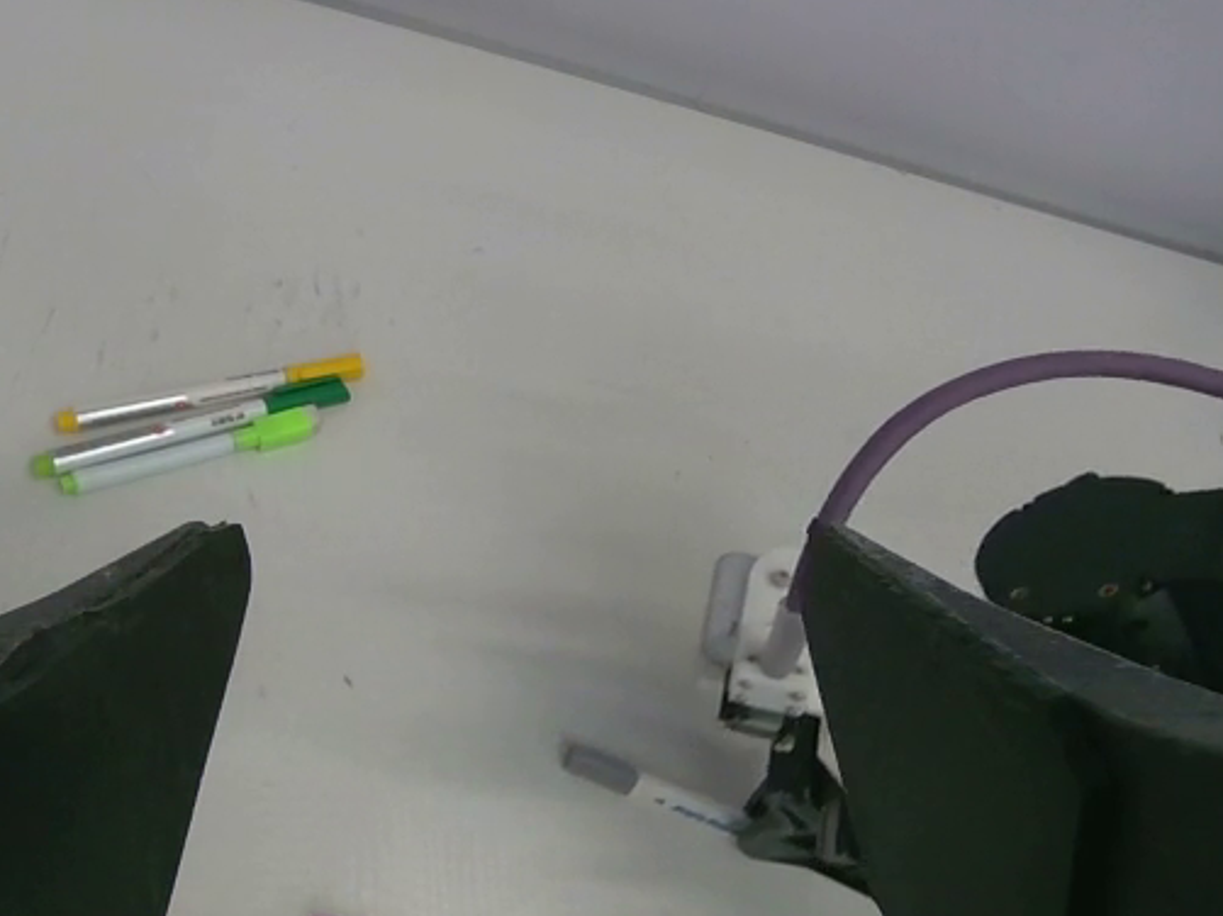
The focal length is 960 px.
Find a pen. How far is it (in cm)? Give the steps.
Location: (291, 427)
Endpoints: (61, 491), (316, 419)
Span in the image = sqrt((316 - 61)^2 + (491 - 419)^2) = 265 px
Real span: about 11.1 cm
Distance from the camera = focal length * real span / span in the image = 960 * 11.1 / 265 = 40.2 cm
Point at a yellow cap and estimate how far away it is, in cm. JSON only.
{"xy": [347, 366], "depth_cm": 46.2}
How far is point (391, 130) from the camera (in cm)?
56.7
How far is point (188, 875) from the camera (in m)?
0.34
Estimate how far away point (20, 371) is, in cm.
41.4
